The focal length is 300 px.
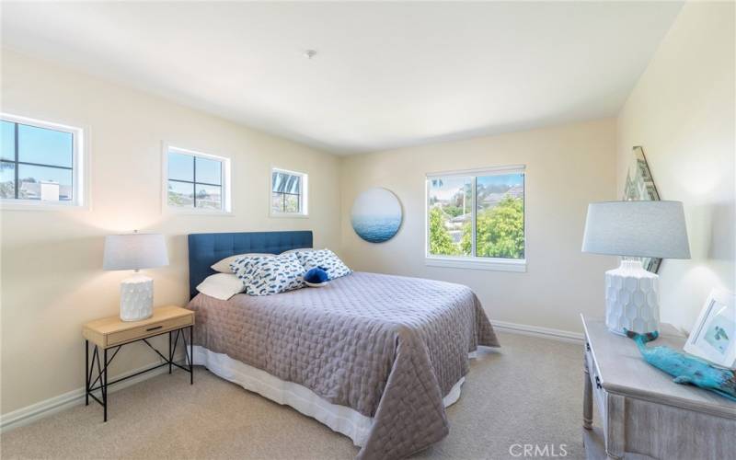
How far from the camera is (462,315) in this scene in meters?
2.48

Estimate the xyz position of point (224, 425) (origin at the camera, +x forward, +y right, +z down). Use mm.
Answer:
(1941, -911, 1246)

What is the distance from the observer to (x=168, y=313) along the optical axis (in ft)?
8.00

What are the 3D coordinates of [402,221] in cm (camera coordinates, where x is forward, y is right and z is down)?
(431, 49, -12)

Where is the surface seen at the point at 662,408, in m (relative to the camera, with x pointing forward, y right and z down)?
(0.94, 0.91, 0.55)

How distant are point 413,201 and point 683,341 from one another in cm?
313

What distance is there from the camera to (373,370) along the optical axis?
1.72 metres

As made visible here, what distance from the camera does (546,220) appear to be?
11.3 ft

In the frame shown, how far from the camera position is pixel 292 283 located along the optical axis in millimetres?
2754

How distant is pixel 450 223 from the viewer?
13.4 ft

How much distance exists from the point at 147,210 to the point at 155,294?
731 millimetres

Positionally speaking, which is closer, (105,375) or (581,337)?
(105,375)

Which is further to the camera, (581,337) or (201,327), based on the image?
(581,337)

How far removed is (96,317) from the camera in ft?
7.50

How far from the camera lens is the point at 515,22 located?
1.66 metres

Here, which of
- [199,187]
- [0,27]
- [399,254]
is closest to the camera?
[0,27]

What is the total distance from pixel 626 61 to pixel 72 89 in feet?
12.7

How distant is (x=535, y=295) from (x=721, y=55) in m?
2.72

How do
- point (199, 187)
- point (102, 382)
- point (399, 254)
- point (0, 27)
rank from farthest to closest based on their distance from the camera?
point (399, 254), point (199, 187), point (102, 382), point (0, 27)

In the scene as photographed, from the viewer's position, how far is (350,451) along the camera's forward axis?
173 cm

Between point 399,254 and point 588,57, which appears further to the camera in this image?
point 399,254

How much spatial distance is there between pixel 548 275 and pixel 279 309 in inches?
116

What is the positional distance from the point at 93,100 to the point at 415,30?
2397mm
